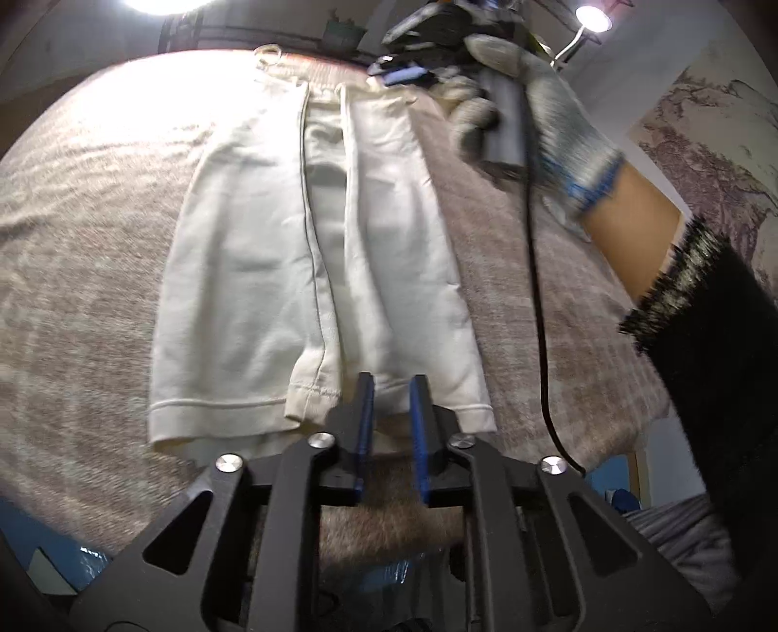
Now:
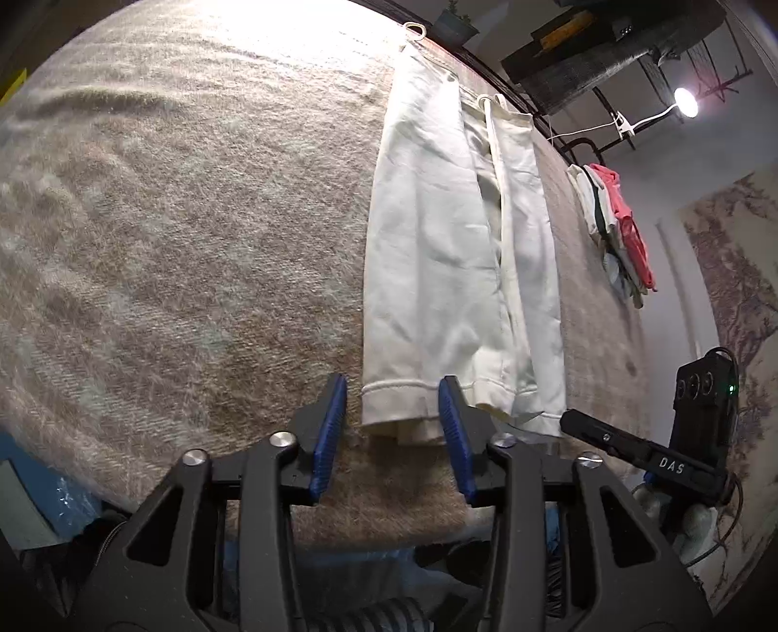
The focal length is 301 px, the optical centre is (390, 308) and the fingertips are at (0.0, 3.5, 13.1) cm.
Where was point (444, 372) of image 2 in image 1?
[253, 387]
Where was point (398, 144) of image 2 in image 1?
[209, 173]
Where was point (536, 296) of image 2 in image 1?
[414, 267]
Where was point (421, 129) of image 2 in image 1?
[242, 147]
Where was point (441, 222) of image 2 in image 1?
[253, 231]
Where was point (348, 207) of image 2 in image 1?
[159, 252]
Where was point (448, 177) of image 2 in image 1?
[269, 181]
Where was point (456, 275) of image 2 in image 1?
[269, 279]
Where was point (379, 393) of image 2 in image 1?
[151, 416]
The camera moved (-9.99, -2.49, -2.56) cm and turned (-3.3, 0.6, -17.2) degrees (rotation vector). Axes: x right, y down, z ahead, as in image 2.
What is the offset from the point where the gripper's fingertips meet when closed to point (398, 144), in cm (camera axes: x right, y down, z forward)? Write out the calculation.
In image 1: (209, 173)
Lens distortion: too large to triangulate
Estimated depth ≈ 19.3 cm
Right of the camera ≈ 0.5 cm
Down from the camera ≈ -11.7 cm
Offset = (right, down, depth) - fingertips = (0.5, -11.7, 19.3) - (0.0, 3.5, 13.1) = (0.5, -15.2, 6.2) cm
Would closing now pinch that exact spot? no
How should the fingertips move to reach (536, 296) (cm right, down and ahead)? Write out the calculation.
In image 1: (414, 267)
Lens distortion: too large to triangulate
Estimated depth ≈ 23.0 cm
Right of the camera ≈ 12.1 cm
Down from the camera ≈ -1.0 cm
Offset = (right, down, depth) - fingertips = (12.1, -1.0, 23.0) - (0.0, 3.5, 13.1) = (12.1, -4.5, 9.9) cm
Would closing now pinch that exact spot? no
